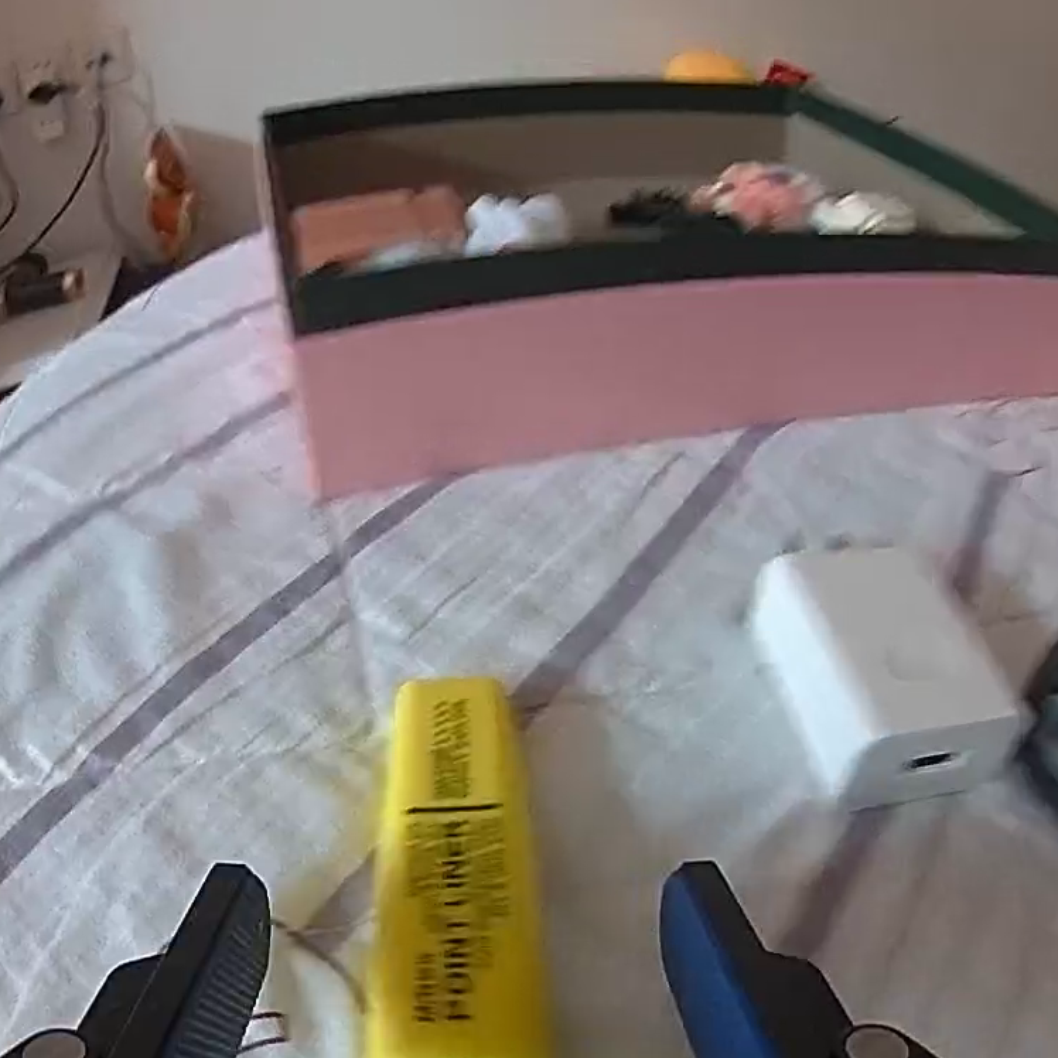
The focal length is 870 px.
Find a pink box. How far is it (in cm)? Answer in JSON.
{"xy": [705, 364], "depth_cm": 21.7}
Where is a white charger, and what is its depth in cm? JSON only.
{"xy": [881, 671], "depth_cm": 14.4}
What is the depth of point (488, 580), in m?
0.194
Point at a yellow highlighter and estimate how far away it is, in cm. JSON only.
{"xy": [458, 1000], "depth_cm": 10.6}
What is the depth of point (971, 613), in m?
0.180
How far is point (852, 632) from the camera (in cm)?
15.1
